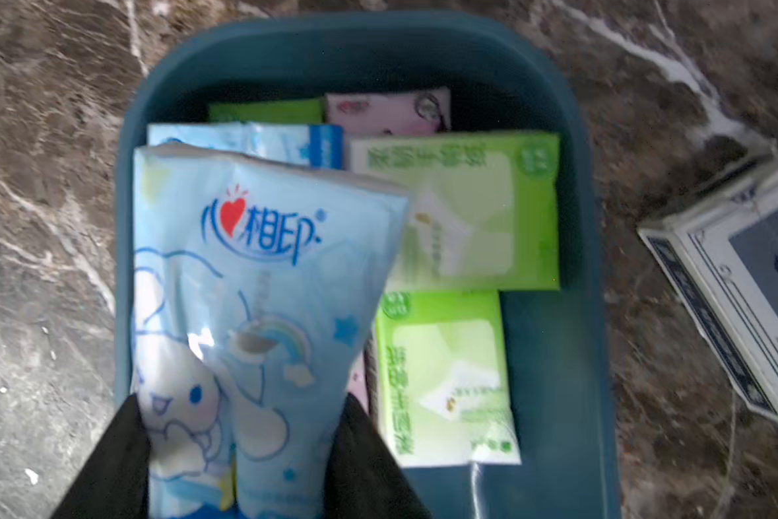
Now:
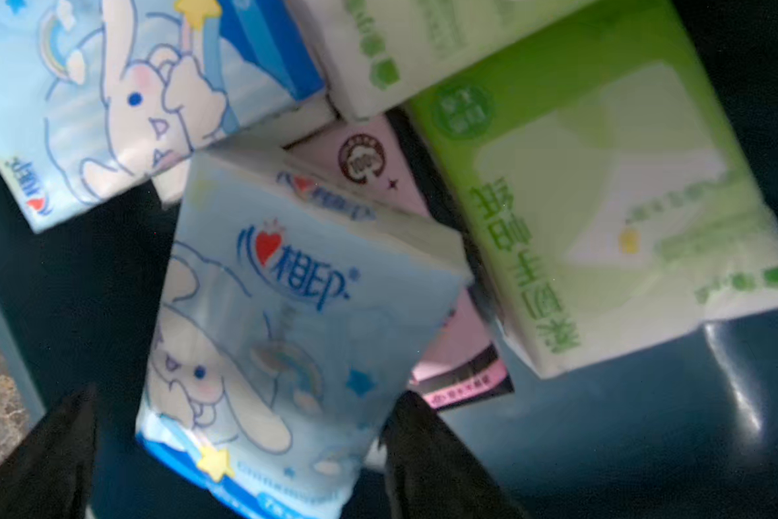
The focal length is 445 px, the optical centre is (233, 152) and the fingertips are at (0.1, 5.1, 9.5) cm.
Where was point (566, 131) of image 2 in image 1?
[440, 335]
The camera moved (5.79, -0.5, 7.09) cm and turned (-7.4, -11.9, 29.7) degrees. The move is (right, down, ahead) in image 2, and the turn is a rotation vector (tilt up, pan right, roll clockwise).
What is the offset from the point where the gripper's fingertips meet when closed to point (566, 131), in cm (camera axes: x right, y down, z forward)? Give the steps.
In image 1: (440, 335)
Lens distortion: small, but non-square pixels can throw off triangulation
Estimated depth ≈ 8.9 cm
Right of the camera = (x − centre x) × depth ÷ focal length = (566 − 233) × 8.9 ÷ 445 = 6.7 cm
Down from the camera = (y − centre y) × depth ÷ focal length = (131 − 152) × 8.9 ÷ 445 = -0.4 cm
From the fingertips = (right, down, depth) − fingertips = (6.7, -0.4, 8.9) − (0.1, 5.1, 9.5) = (6.6, -5.5, -0.6) cm
Would closing now pinch that exact spot? no
